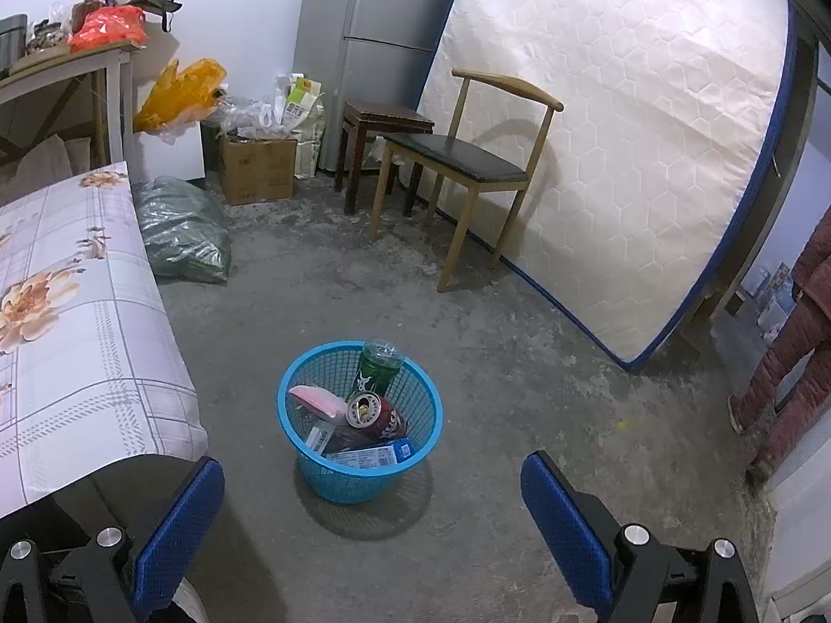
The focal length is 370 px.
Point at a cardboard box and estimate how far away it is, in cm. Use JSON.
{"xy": [255, 171], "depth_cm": 131.9}
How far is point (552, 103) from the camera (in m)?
0.832
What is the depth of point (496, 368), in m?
0.968
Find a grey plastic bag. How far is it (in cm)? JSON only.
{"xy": [179, 220], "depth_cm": 96.4}
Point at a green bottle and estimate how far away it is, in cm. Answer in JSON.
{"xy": [381, 360], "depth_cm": 58.2}
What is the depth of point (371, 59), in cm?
131.8
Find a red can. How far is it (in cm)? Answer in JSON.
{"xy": [372, 414], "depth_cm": 53.6}
